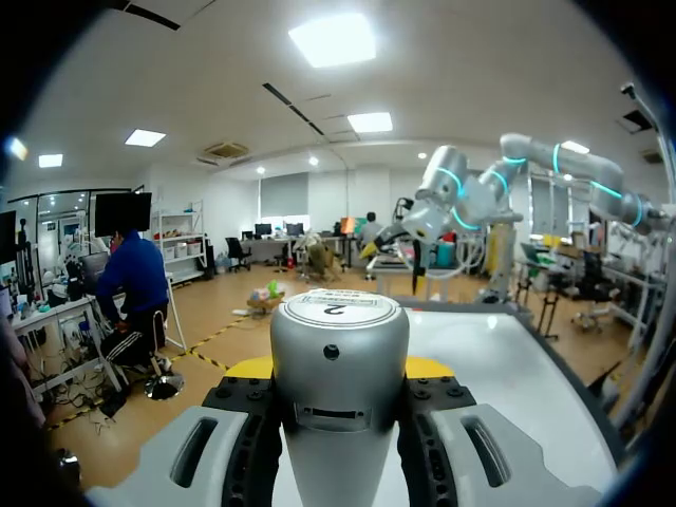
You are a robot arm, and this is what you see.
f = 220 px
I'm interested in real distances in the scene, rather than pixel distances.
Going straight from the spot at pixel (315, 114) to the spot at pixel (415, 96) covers 1.38 m.
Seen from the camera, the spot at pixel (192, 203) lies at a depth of 4.05 m.
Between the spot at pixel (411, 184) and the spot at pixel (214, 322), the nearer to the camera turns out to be the spot at pixel (214, 322).
